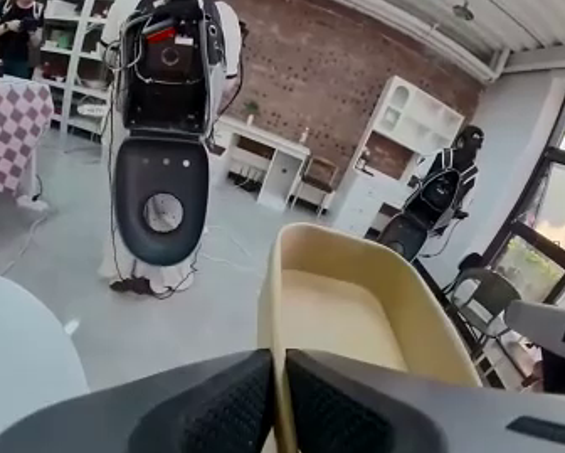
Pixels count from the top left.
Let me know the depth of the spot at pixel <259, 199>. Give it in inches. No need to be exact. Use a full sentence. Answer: The depth of the spot at pixel <259, 199> is 110 inches.
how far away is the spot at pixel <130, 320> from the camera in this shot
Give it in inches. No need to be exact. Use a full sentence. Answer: The z-distance from the camera to the spot at pixel <130, 320> is 39 inches.
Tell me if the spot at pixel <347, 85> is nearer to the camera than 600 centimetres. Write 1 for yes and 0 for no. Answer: 1
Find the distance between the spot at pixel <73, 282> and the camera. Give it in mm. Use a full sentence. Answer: The depth of the spot at pixel <73, 282> is 995 millimetres.
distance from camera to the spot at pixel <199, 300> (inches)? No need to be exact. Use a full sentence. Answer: In this image, the depth of the spot at pixel <199, 300> is roughly 50 inches.
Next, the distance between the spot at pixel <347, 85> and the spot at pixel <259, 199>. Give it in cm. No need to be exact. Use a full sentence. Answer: The distance separating the spot at pixel <347, 85> and the spot at pixel <259, 199> is roughly 169 centimetres.
